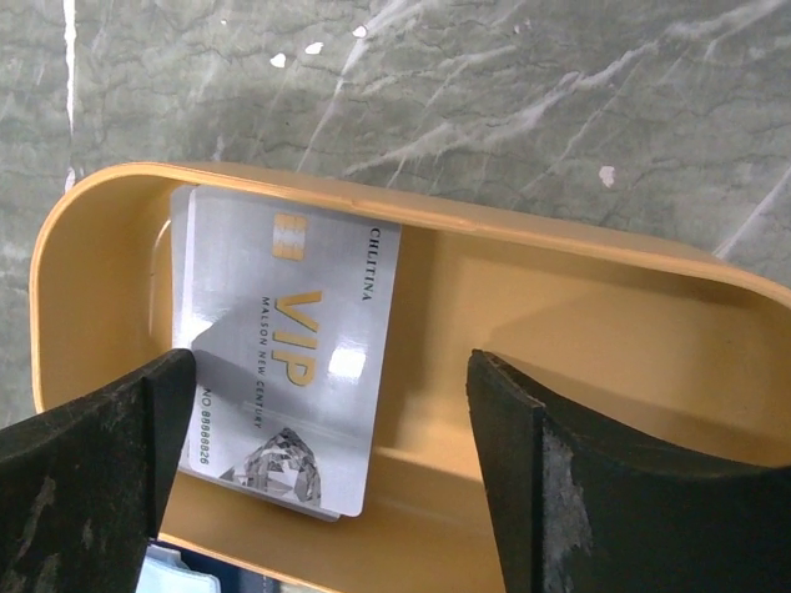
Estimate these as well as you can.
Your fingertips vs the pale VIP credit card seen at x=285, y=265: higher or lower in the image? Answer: Lower
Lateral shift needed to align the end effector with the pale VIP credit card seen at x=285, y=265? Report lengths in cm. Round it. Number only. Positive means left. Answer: 1
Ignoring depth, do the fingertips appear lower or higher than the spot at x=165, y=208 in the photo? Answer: Lower
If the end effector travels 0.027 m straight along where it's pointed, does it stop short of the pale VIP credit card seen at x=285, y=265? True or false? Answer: False
